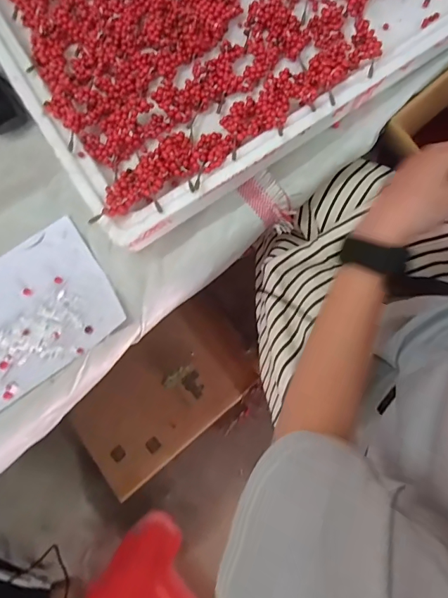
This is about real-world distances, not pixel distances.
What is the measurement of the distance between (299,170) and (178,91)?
169 mm

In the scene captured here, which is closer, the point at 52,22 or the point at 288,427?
the point at 288,427

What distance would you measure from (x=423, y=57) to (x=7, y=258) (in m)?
0.534

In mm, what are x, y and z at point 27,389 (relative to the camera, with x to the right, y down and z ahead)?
(-207, 88, 477)

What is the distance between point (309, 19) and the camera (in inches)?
16.88

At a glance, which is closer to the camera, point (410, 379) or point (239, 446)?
point (410, 379)

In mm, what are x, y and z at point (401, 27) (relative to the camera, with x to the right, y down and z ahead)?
(218, -333, 419)

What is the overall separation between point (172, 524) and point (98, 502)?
185 millimetres

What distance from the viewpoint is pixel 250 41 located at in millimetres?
437

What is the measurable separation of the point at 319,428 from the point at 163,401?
25.19 inches

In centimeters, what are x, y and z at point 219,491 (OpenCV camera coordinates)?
(-0.2, 43.3, 104.1)

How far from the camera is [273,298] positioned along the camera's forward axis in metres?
0.480

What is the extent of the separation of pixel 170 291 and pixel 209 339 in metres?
0.503

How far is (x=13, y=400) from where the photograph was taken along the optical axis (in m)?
0.478

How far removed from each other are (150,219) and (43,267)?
152mm

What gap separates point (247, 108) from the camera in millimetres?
428

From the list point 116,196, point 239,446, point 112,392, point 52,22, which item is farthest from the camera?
point 239,446

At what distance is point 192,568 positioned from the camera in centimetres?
100.7

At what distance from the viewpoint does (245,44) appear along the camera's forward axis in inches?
17.70

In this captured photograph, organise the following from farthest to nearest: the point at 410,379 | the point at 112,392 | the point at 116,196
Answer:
the point at 112,392 > the point at 116,196 > the point at 410,379

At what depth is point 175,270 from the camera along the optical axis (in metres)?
0.467

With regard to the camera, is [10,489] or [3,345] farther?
[10,489]

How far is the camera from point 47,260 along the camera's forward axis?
48.0cm
